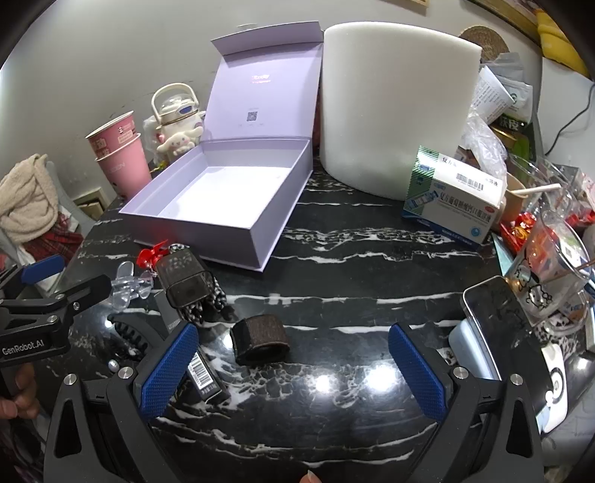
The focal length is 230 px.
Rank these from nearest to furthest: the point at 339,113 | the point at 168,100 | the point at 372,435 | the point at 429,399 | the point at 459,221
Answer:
1. the point at 429,399
2. the point at 372,435
3. the point at 459,221
4. the point at 339,113
5. the point at 168,100

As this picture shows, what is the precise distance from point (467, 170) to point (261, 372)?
0.985ft

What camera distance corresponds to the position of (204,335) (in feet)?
0.618

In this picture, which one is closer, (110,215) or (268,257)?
(268,257)

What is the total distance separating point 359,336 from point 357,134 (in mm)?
256

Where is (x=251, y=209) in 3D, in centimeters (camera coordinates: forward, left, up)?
(31.2, 6.3, 4.4)

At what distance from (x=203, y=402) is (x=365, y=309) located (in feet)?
0.540

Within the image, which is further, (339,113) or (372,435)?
(339,113)

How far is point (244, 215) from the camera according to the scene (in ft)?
0.998

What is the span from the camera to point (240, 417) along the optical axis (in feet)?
0.446

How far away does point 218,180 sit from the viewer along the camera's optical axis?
1.258ft

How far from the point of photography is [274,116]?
0.354 m

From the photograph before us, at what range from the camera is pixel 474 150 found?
233 millimetres

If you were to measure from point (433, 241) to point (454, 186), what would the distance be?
74 mm

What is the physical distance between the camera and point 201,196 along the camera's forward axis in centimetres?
35.2

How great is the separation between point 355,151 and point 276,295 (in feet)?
0.743

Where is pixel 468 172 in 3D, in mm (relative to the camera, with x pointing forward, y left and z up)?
(207, -199, 84)

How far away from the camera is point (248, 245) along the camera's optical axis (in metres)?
0.215

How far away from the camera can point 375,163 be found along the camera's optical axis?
0.295 metres

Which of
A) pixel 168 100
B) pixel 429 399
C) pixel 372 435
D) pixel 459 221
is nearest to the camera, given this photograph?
pixel 429 399

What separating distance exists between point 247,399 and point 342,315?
0.360ft

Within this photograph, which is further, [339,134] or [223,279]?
[339,134]

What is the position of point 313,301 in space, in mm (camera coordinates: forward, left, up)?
(210, -15, -55)
